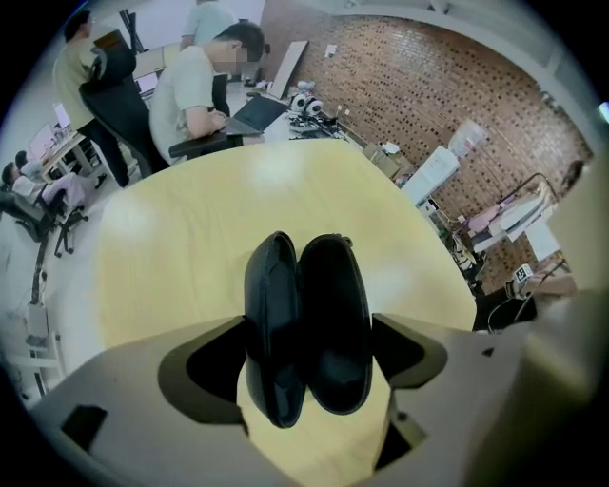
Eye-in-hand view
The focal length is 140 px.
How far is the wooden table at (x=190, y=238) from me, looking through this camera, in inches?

Maybe 6.2 in.

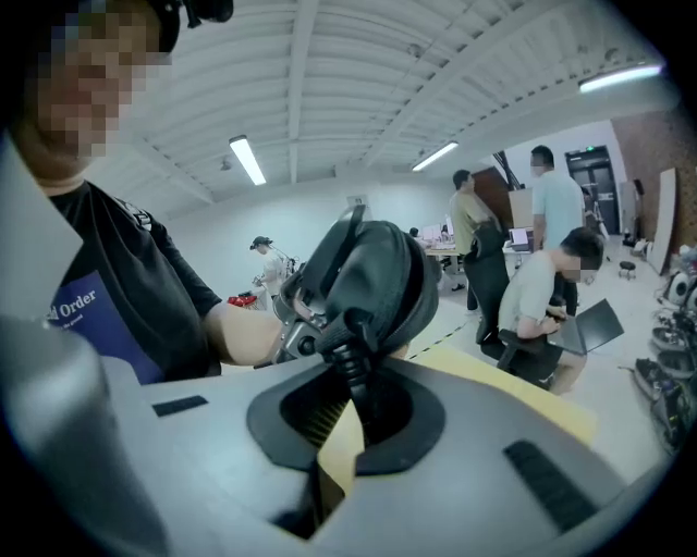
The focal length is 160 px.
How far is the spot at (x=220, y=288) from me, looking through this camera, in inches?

Maybe 115.7 in.

